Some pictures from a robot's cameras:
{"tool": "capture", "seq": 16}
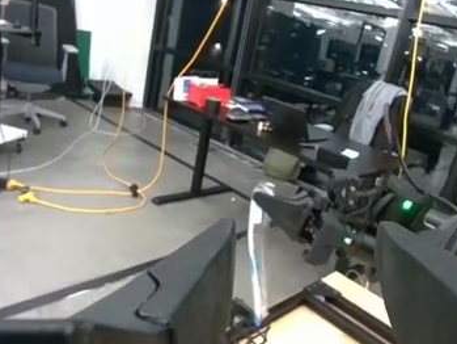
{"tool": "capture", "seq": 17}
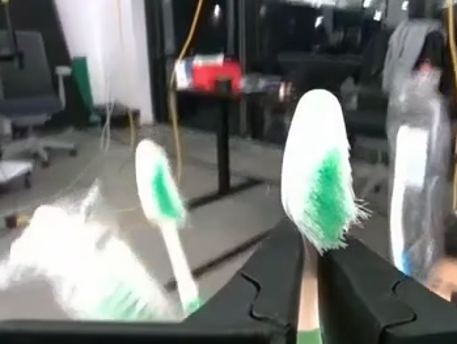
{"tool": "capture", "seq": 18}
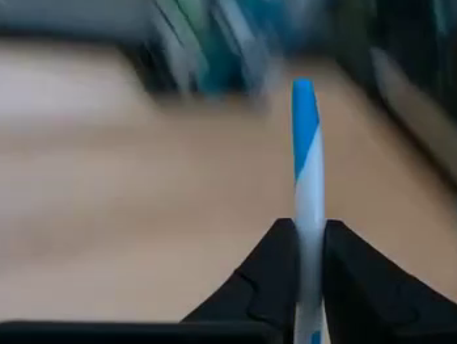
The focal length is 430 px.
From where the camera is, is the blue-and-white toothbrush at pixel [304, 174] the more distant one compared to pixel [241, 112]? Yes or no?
No.

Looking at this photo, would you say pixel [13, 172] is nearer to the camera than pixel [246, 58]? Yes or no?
Yes.

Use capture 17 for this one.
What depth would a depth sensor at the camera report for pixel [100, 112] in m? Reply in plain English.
The depth of pixel [100, 112] is 5.16 metres.

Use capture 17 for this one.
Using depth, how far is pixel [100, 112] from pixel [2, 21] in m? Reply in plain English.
The actual distance between pixel [100, 112] and pixel [2, 21] is close to 2.18 metres.

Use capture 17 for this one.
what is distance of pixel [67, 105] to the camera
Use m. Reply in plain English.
The z-distance from the camera to pixel [67, 105] is 4.79 metres.

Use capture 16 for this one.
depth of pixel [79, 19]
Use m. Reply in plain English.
The distance between the lens and pixel [79, 19] is 5.18 metres.

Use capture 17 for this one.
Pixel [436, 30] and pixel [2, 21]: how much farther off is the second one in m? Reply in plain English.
Pixel [2, 21] sits deeper in the scene than pixel [436, 30], by 0.48 metres.

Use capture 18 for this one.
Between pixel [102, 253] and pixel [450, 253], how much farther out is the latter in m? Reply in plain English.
Measured from the camera, pixel [450, 253] sits behind pixel [102, 253] by 0.16 metres.

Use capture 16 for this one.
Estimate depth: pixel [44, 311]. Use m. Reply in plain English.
The camera is separated from pixel [44, 311] by 1.93 metres.

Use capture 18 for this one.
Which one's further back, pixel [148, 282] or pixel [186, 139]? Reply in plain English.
Measured from the camera, the farther of pixel [148, 282] and pixel [186, 139] is pixel [186, 139].

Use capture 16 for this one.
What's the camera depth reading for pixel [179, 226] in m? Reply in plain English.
Looking through the camera, pixel [179, 226] is about 2.88 metres away.

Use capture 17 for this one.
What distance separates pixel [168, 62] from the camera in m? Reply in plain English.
Relative to the camera, pixel [168, 62] sits at a depth of 4.92 metres.

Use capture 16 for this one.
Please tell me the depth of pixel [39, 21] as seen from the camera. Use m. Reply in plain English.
The estimated depth of pixel [39, 21] from the camera is 3.72 metres.

